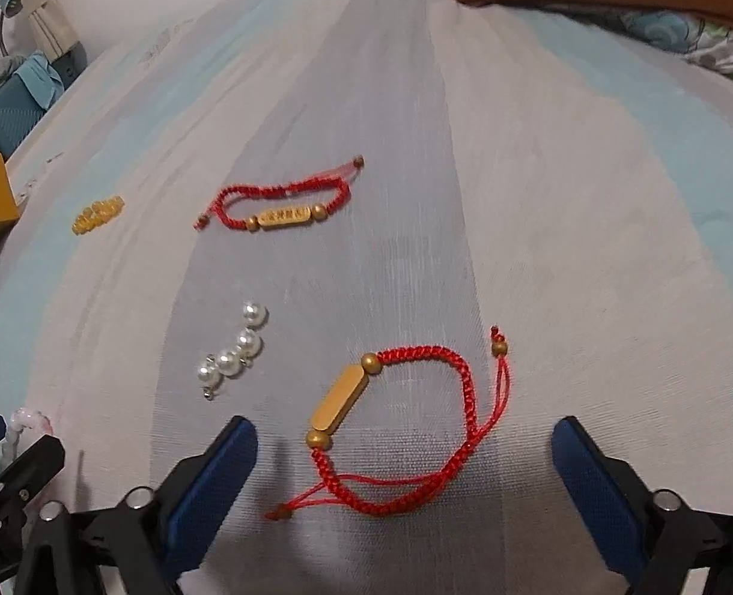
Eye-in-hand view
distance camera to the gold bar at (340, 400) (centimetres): 13
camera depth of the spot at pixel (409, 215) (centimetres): 18
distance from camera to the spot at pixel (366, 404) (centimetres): 13
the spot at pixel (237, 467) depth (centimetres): 10
